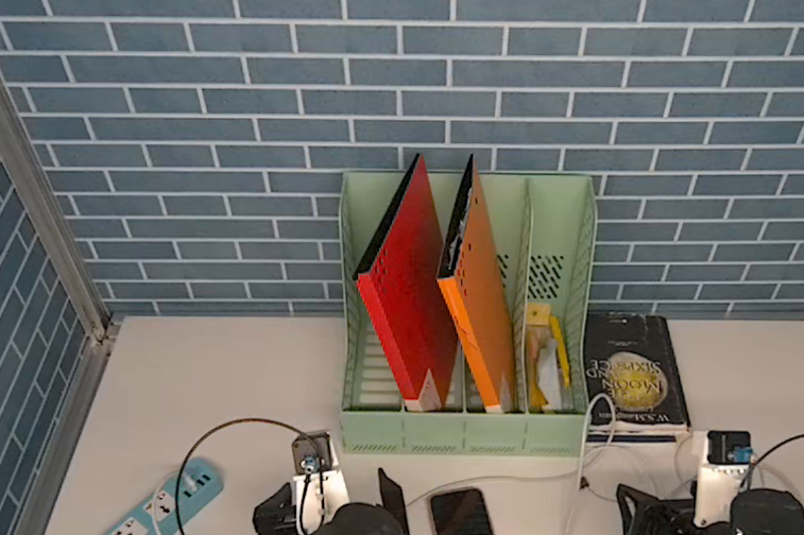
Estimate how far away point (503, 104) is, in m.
0.99
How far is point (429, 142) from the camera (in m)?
1.03
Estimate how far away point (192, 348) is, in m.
1.21
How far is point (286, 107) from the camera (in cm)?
99.5
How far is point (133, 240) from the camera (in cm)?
115.8
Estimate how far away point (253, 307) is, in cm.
126.1
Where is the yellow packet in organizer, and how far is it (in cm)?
(547, 363), 111.8 cm
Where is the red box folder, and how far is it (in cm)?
(404, 287), 86.0 cm
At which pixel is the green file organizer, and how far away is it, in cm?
(540, 229), 105.7 cm
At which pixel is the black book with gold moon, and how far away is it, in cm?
(629, 358), 114.8 cm
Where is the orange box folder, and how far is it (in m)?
(471, 278), 0.874 m
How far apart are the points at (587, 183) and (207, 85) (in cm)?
50.0
